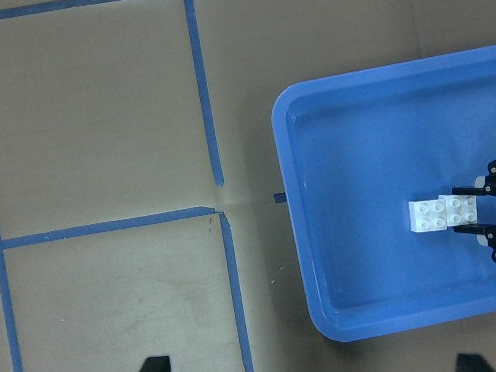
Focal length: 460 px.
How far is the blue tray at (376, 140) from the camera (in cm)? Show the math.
Actual span ≈ 26.5 cm
Opposite edges: (424, 59), (474, 313)
Span in pixels = √((474 - 424)² + (313 - 59)²) = 259 px
Depth = focal length × actual span / span in pixels = 460 × 26.5 / 259 = 47.1 cm
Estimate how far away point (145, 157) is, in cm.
49.4
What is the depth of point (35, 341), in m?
0.489
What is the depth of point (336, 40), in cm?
50.1
